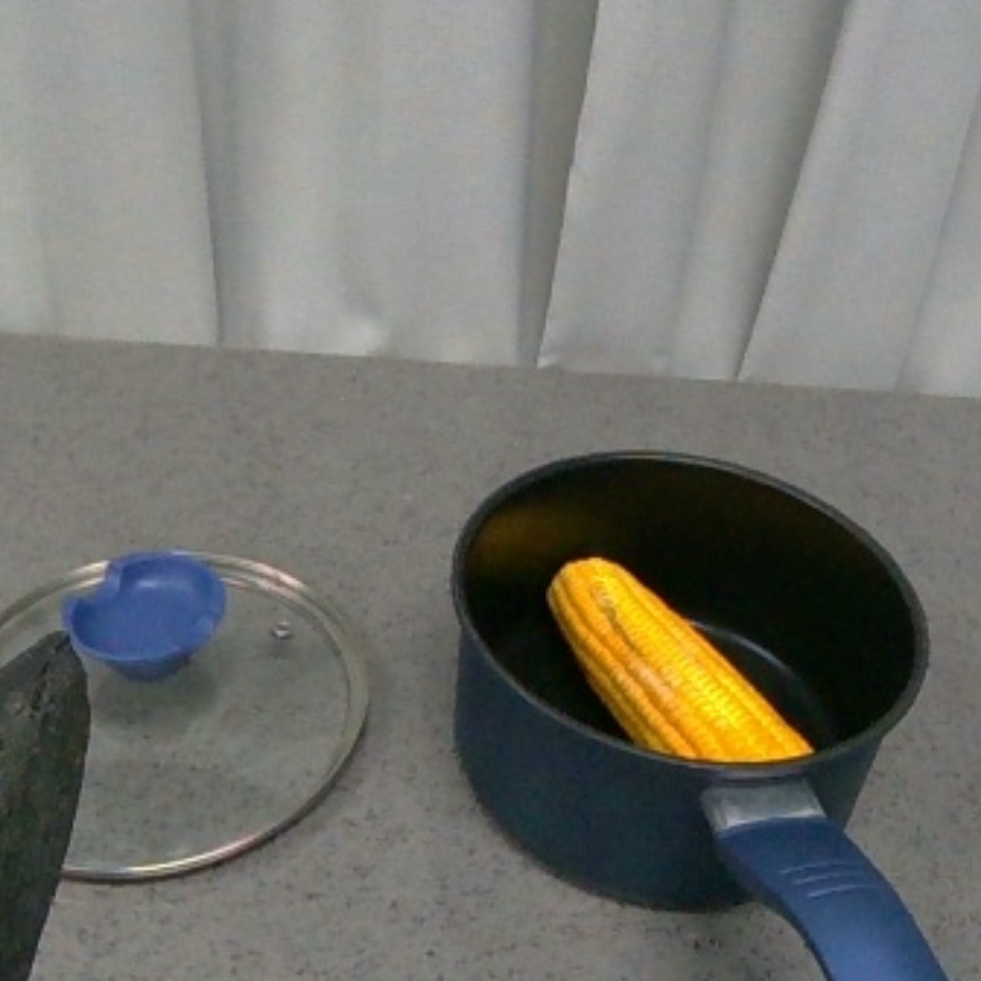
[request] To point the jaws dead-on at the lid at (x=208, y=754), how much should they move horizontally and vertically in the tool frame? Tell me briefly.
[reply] About 0.105 m to the left and 0.253 m down.
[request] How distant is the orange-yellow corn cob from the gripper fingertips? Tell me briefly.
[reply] About 0.320 m.
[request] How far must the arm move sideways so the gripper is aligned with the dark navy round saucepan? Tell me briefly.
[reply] Looks like 0.129 m to the right.
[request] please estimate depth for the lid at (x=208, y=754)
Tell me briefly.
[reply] Looks like 0.452 m.
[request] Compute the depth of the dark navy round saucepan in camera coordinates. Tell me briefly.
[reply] About 0.478 m.
